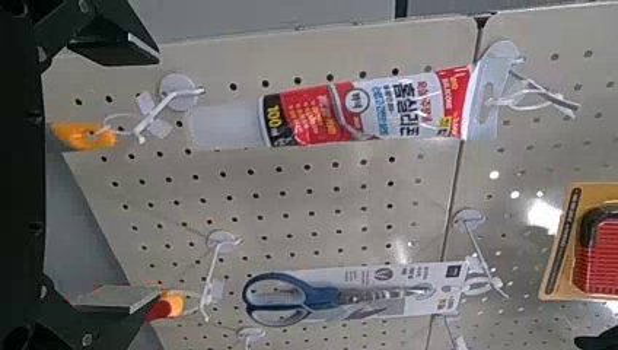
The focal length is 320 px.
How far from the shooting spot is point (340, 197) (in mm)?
344

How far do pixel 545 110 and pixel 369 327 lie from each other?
35.3 centimetres

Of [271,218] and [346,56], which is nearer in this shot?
[346,56]

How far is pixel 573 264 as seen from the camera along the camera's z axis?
0.29 m

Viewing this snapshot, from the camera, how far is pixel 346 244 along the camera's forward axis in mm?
377

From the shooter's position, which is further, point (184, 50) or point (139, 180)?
point (139, 180)

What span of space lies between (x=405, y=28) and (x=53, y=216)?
0.46 meters

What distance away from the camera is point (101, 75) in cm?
27.5

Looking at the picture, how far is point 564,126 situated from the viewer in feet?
1.02

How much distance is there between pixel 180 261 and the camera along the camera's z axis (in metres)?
0.39

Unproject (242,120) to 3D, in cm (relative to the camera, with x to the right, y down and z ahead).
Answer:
(-4.3, -3.6, 19.7)

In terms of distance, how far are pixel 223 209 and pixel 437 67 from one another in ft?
0.84

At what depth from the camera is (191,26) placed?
11.38 inches

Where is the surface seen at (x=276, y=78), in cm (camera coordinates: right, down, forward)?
(-3.1, -9.0, 28.1)

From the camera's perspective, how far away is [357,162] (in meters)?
0.32

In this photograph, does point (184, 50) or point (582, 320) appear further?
point (582, 320)

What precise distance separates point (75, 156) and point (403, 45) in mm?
332
